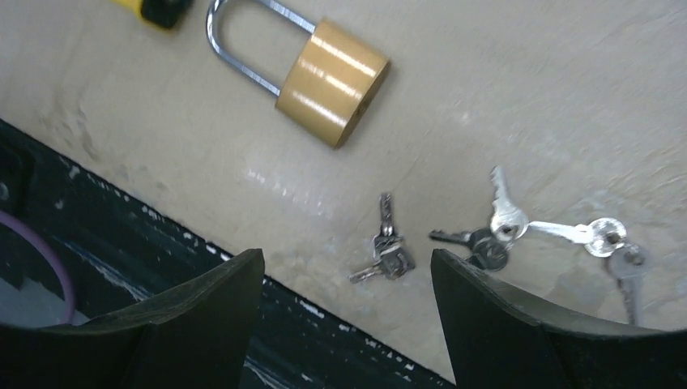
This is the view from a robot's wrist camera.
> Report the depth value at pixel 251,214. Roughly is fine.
about 9 inches
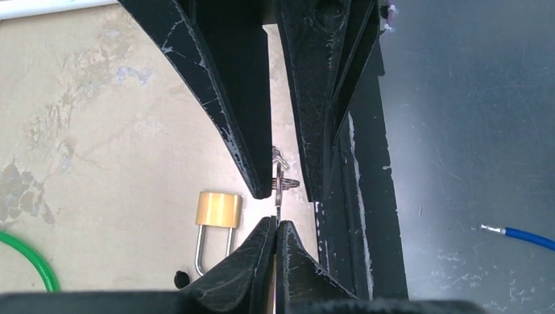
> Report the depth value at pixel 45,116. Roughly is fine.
about 21 inches
